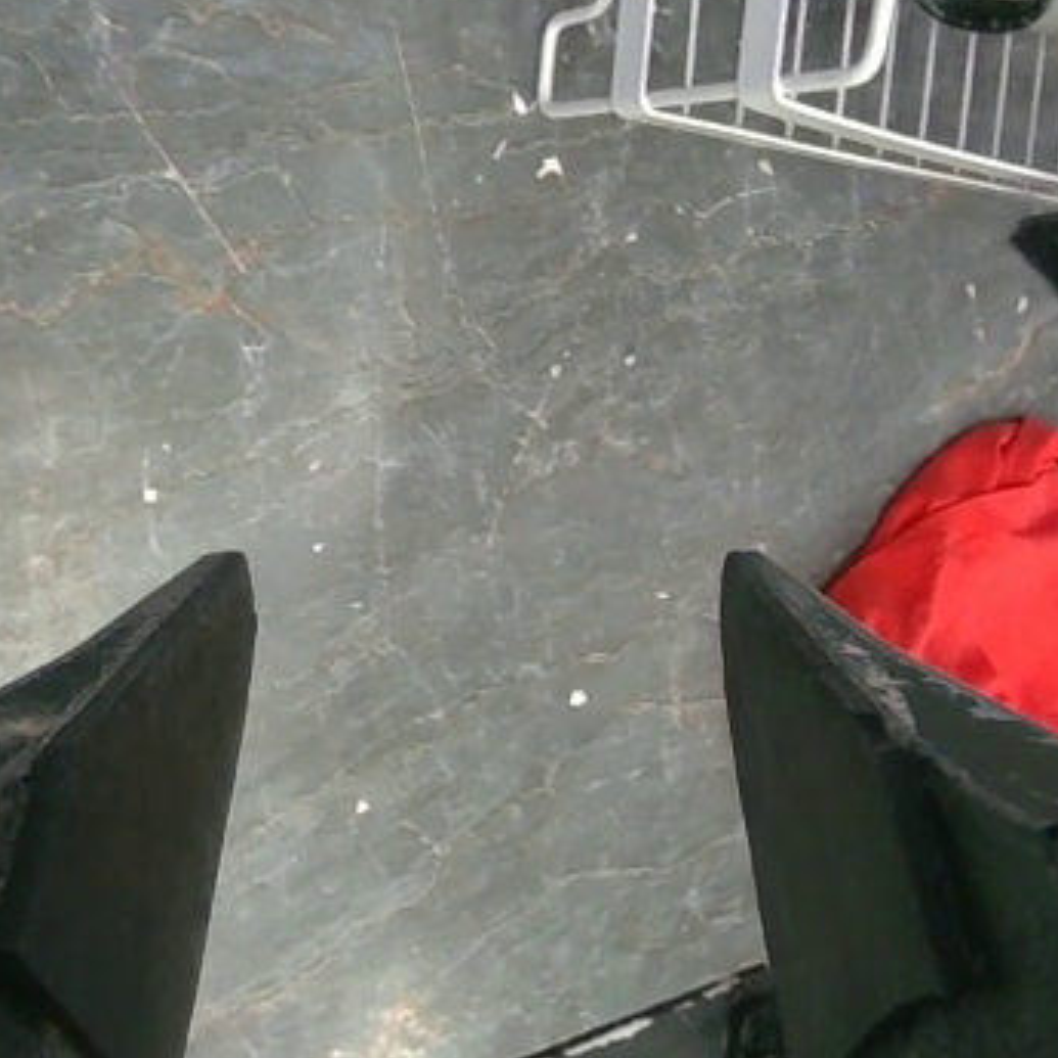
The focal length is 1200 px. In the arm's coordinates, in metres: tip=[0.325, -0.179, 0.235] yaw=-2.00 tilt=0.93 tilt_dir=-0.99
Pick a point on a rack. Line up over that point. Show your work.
Rack: at (703, 38)
Spot straight below the gripper: (16, 405)
Error right in the image: about 0.257 m
Error up in the image: about 0.123 m
Image right, in the arm's axes = (cos(yaw), sin(yaw)) = (cos(-2.00), sin(-2.00)) = (-0.416, -0.909)
Image up, in the arm's axes = (-sin(yaw), cos(yaw)) = (0.909, -0.416)
Move = error right * image right + error up * image up = 0.257 * (-0.416, -0.909) + 0.123 * (0.909, -0.416) = (0.005, -0.285) m
Target = tip + move = (0.325, -0.179) + (0.005, -0.285) = (0.330, -0.464) m
Distance to move = sqrt(0.005^2 + (-0.285)^2) = 0.285 m
Lined up to begin with (within 0.02 m)? 0.285 >= 0.02, so no
